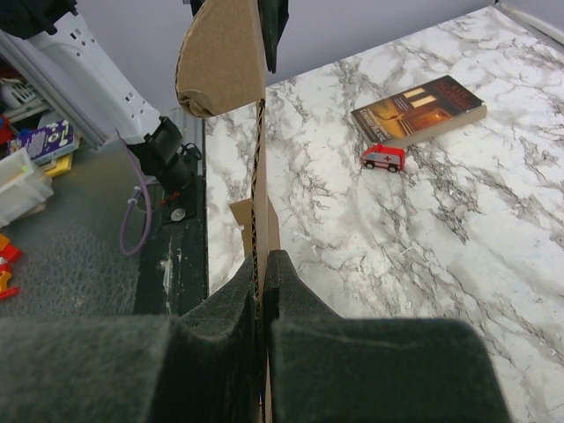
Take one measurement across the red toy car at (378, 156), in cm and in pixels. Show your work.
Actual size ≈ 6.6 cm
Edges: (363, 153), (403, 161)
Size in the image = √((403 − 363)² + (161 − 153)²) = 41 px
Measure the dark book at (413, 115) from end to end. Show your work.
Actual size ≈ 20.2 cm
Edges: (362, 135), (472, 93)
Size in the image = √((472 − 362)² + (135 − 93)²) = 118 px
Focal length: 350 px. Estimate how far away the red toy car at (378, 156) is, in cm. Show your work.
Distance from the camera = focal length × actual size ÷ size in the image = 350 × 6.6 ÷ 41 = 56.3 cm
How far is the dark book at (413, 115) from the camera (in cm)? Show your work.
Distance from the camera = focal length × actual size ÷ size in the image = 350 × 20.2 ÷ 118 = 59.9 cm
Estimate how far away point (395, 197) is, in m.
0.542
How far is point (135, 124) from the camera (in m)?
0.558
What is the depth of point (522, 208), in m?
0.472
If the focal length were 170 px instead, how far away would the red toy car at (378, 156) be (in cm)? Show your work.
Distance from the camera = focal length × actual size ÷ size in the image = 170 × 6.6 ÷ 41 = 27.4 cm
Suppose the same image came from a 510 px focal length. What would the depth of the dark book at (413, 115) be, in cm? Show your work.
Distance from the camera = focal length × actual size ÷ size in the image = 510 × 20.2 ÷ 118 = 87.3 cm
